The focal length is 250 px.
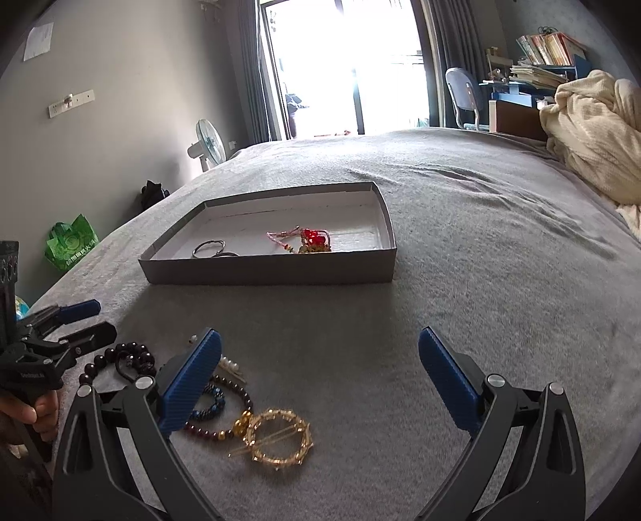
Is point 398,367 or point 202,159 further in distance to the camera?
point 202,159

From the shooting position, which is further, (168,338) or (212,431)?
(168,338)

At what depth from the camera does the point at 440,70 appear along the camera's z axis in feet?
4.860

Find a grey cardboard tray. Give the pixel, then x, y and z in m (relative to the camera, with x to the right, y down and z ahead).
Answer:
(273, 273), at (-0.041, 0.009, 0.225)

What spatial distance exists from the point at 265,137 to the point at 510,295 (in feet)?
8.636

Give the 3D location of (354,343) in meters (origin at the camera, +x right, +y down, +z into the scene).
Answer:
(0.027, 0.058, 0.170)

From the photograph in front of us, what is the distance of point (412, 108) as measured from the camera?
2.085 m

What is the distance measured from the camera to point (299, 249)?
272 millimetres

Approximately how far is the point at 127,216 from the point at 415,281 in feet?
5.670

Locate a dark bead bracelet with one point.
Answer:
(120, 355)

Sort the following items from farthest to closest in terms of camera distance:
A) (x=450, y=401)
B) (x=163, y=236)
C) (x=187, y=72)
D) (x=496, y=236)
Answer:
(x=187, y=72)
(x=163, y=236)
(x=496, y=236)
(x=450, y=401)

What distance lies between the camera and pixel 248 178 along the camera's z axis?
609 millimetres

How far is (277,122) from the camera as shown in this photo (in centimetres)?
230.8

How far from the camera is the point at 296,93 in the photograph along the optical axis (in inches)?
99.14

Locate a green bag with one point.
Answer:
(72, 245)

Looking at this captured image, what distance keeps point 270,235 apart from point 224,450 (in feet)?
0.862

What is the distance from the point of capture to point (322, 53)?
204.3cm

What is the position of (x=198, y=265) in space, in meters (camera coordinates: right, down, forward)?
(-0.122, 0.003, 0.231)

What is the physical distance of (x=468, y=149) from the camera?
2.138 feet

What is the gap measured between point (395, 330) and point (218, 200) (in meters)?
0.355
